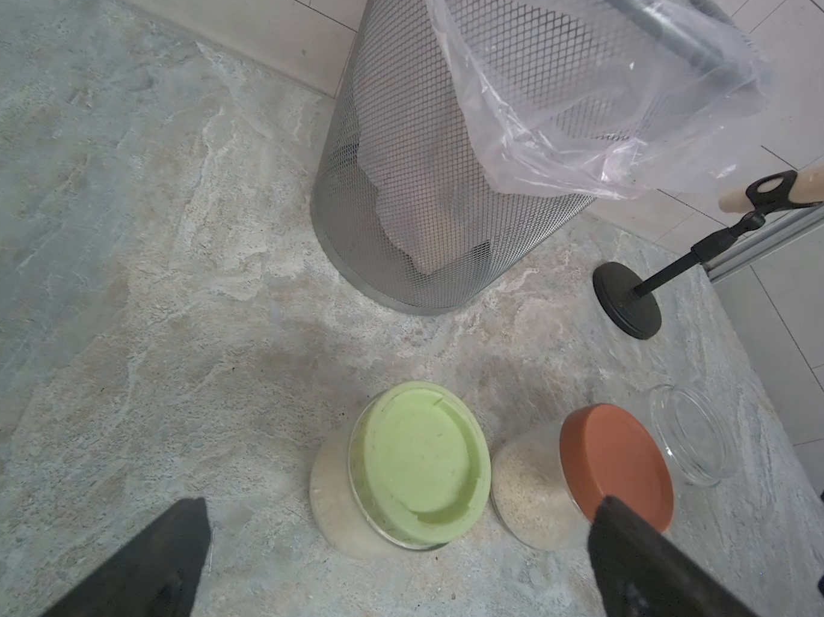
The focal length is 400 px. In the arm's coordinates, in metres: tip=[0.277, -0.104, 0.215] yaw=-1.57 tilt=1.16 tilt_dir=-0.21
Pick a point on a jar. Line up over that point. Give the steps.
Jar: pixel (400, 473)
Going straight down, the gripper lands at: (247, 569)
Gap right in the picture ≈ 0.052 m
Gap up in the picture ≈ 0.035 m
Picture right, in the arm's axes = (cos(yaw), sin(yaw)) = (cos(-1.57), sin(-1.57)) = (0.001, -1.000)
Picture up, in the arm's axes = (-sin(yaw), cos(yaw)) = (1.000, 0.001)
Move = gap right × picture right + gap up × picture up = 0.052 × (0.001, -1.000) + 0.035 × (1.000, 0.001) = (0.035, -0.052) m
Goal = tip + move = (0.277, -0.104) + (0.035, -0.052) = (0.312, -0.156) m
Length of the move = √(0.035² + (-0.052)²) = 0.063 m
Lined up already (within 0.02 m)? 0.063 ≥ 0.02, so no
